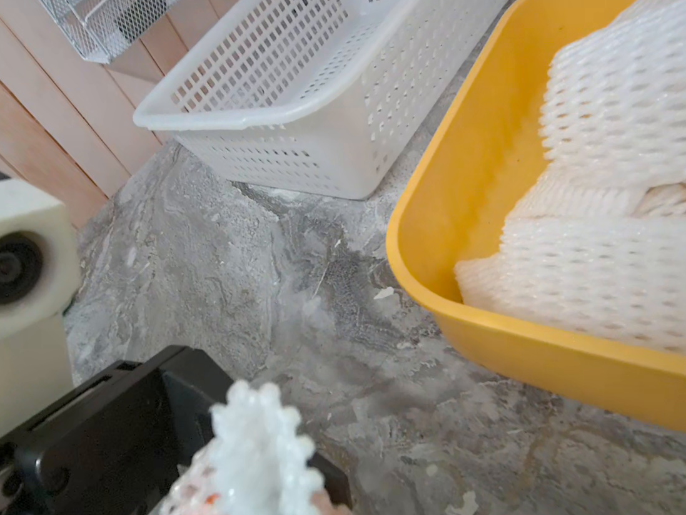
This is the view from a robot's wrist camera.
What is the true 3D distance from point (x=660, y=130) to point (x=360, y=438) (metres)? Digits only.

0.173

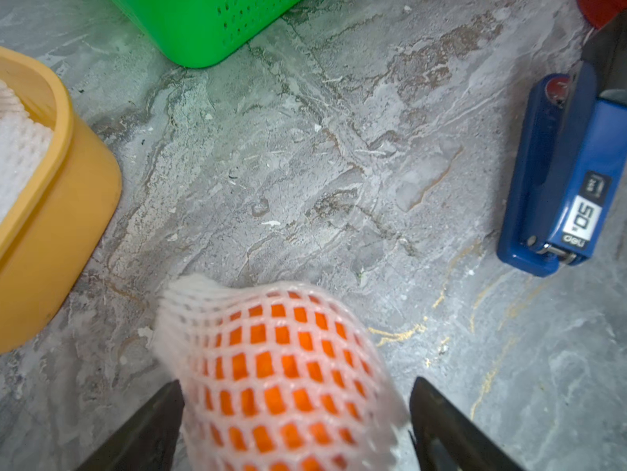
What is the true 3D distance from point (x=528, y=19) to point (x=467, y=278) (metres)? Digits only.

0.223

